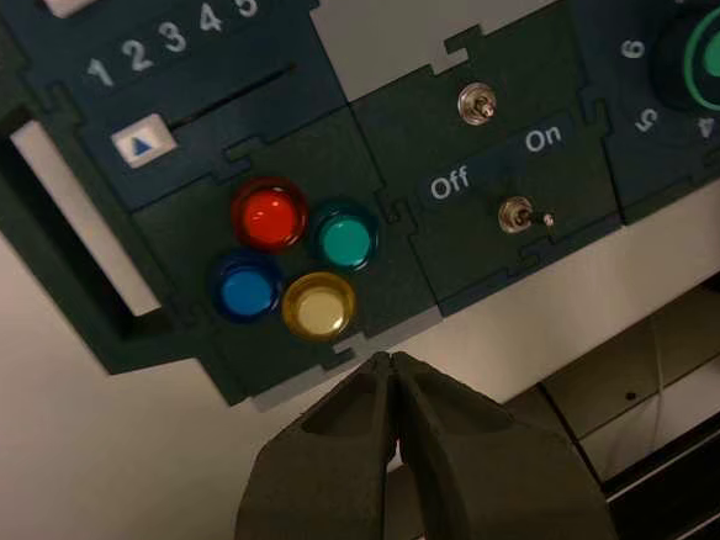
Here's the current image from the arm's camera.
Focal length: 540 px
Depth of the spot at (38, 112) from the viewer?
Looking through the camera, the spot at (38, 112) is about 19.9 cm away.
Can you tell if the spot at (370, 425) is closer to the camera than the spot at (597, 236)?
Yes
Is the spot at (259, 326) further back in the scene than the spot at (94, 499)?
No
